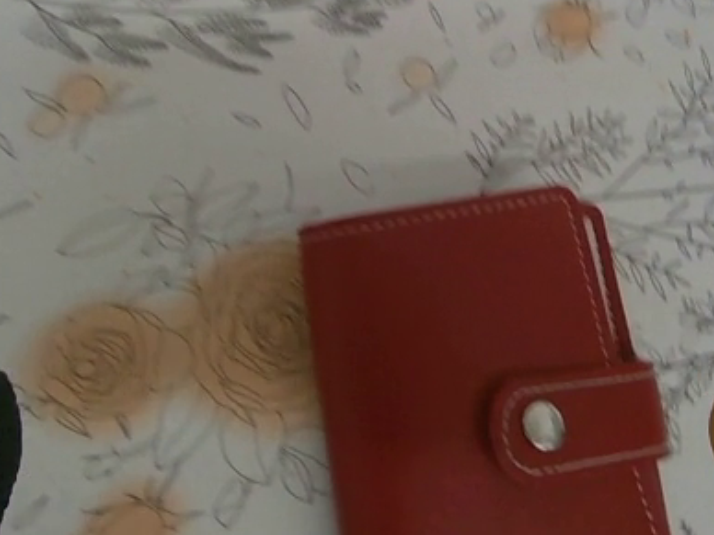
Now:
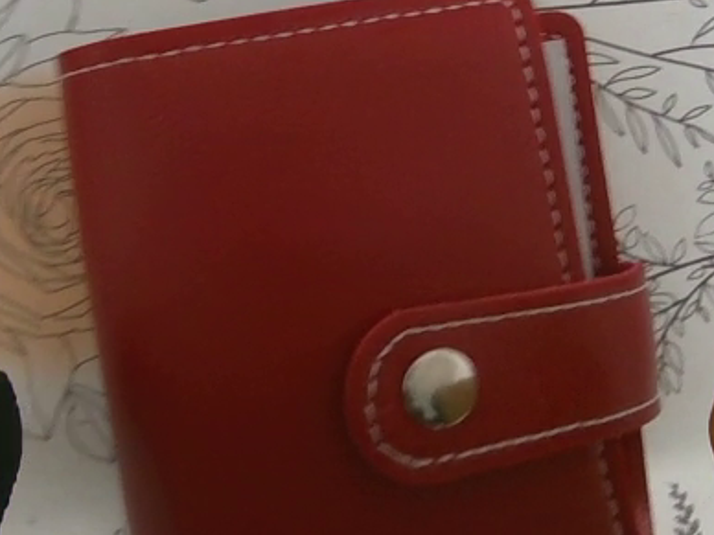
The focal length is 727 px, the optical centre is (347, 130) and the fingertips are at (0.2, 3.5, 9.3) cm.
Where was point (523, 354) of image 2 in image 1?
[588, 408]
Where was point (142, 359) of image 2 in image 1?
[361, 412]
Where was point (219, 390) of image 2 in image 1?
[413, 429]
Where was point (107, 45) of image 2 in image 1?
[330, 220]
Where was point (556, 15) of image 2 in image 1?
[587, 205]
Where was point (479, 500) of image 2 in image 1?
[569, 501]
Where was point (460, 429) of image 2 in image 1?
[556, 452]
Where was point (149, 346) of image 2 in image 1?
[367, 403]
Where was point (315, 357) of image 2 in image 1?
[470, 408]
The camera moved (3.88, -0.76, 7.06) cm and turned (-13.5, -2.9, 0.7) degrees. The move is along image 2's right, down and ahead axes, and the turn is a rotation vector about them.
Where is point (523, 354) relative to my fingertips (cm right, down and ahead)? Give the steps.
Same point in image 1: (588, 408)
Lens distortion: small
With the camera's turn undone = (588, 408) rotated by (13.5, 2.9, -0.7) degrees = (616, 225)
Shift in y = 225 − 354 = -129 px
Pixels from centre = 225 − 130 = 95 px
Depth = (focal length × move down − pixels from centre × move ahead) ÷ shift = (727 × (-0.76) − 95 × 7.06) ÷ (-129) = (-552.52 − 670.7) ÷ (-129) = -1223.22 ÷ (-129) = 9.5 cm
Right of the camera = (x − centre x) × depth ÷ focal length = (523 − 347) × 9.5 ÷ 727 = 2.3 cm
Down from the camera = (y − centre y) × depth ÷ focal length = (354 − 130) × 9.5 ÷ 727 = 2.9 cm
Offset = (right, down, depth) − fingertips = (2.3, 2.9, 9.5) − (0.2, 3.5, 9.3) = (2.1, -0.6, 0.2) cm
Would the fingertips close on that exact spot? maybe
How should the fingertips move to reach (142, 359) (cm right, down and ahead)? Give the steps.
Same point in image 1: (361, 412)
Lens distortion: small
With the camera's turn undone = (361, 412) rotated by (13.5, 2.9, -0.7) degrees = (398, 228)
Shift in x = 398 − 142 = 256 px
Pixels from centre = 398 − 347 = 51 px
Depth = (focal length × move right − pixels from centre × move ahead) ÷ shift = (727 × 3.88 − 51 × 7.06) ÷ 256 = (2820.76 − 360.06) ÷ 256 = 2460.7 ÷ 256 = 9.6 cm
Right of the camera = (x − centre x) × depth ÷ focal length = (142 − 347) × 9.6 ÷ 727 = -2.7 cm
Down from the camera = (y − centre y) × depth ÷ focal length = (359 − 130) × 9.6 ÷ 727 = 3.0 cm
Offset = (right, down, depth) − fingertips = (-2.7, 3.0, 9.6) − (0.2, 3.5, 9.3) = (-2.9, -0.5, 0.3) cm
Would the fingertips close on that exact spot? maybe
